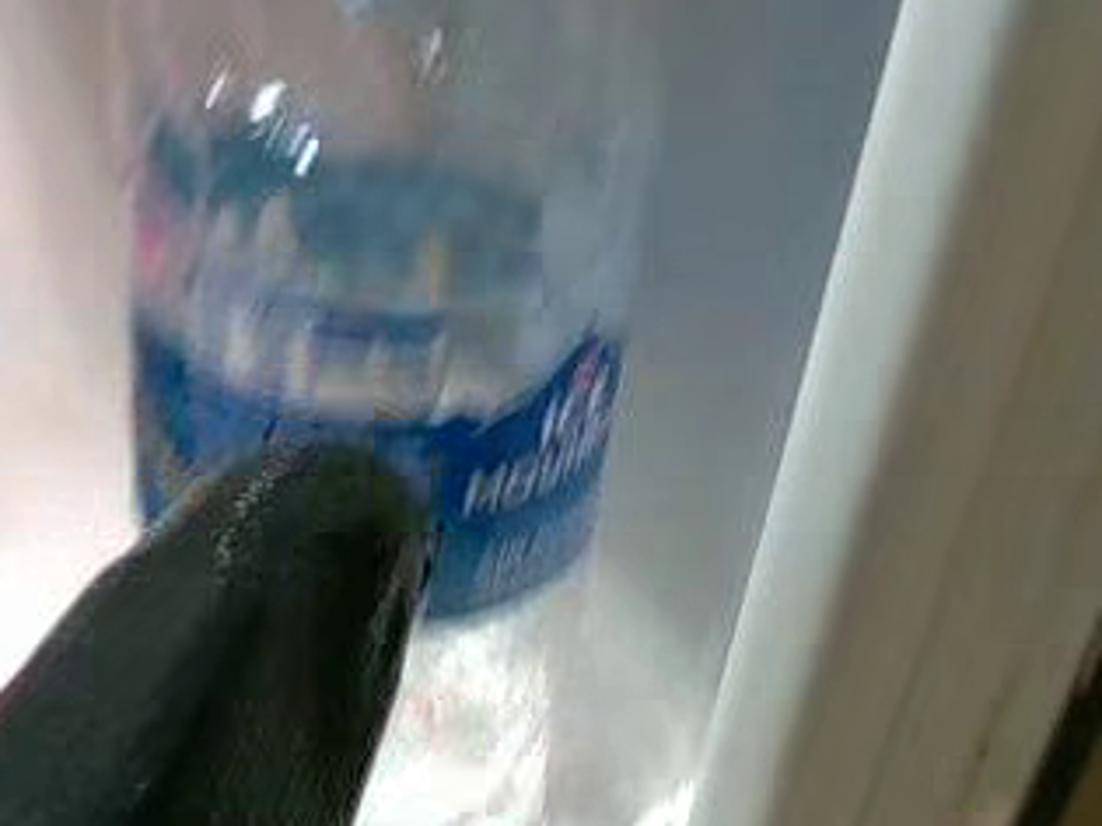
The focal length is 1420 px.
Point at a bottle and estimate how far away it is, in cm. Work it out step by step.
Pixel: (365, 383)
Edge pixels: (138, 335), (624, 309)
Apparent size = √((624 − 138)² + (335 − 309)²) = 487 px
Actual size ≈ 5.8 cm
Distance from the camera = focal length × actual size / apparent size = 1420 × 5.8 / 487 = 16.9 cm
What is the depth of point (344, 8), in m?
0.152
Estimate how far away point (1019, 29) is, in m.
0.139
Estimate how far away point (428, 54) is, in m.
0.152
